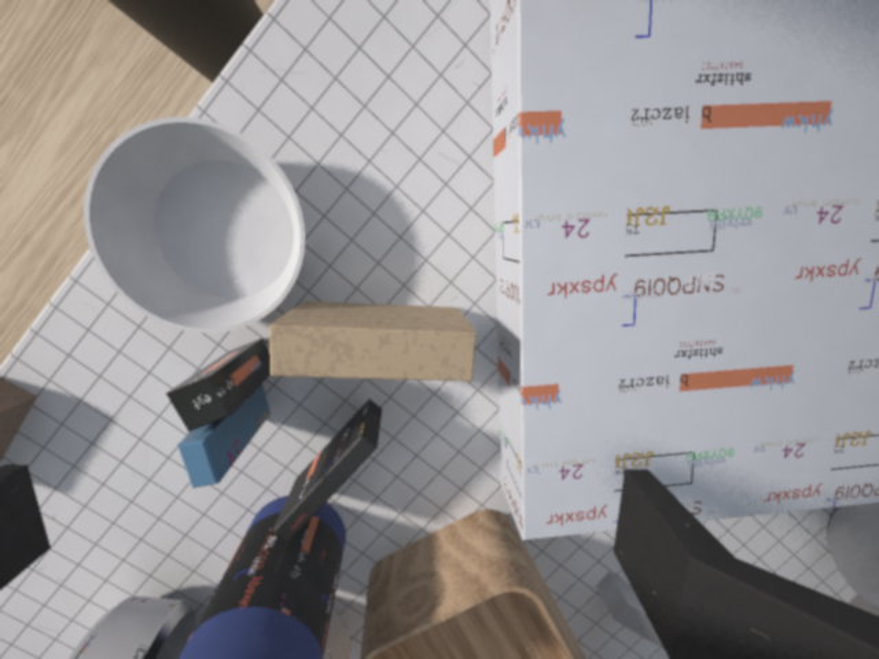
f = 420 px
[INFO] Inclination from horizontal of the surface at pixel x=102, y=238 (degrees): 72
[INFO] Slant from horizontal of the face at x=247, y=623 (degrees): 90
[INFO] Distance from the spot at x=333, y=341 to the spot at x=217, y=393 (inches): 1.9
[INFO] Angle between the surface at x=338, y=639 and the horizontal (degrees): 90
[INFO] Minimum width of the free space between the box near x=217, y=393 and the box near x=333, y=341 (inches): 0.8
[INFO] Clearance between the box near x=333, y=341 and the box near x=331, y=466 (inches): 1.3
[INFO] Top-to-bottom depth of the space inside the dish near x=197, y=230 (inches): 1.1
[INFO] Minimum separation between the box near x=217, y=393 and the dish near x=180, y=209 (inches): 0.4
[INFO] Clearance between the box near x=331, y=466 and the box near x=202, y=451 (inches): 1.3
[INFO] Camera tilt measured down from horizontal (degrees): 76
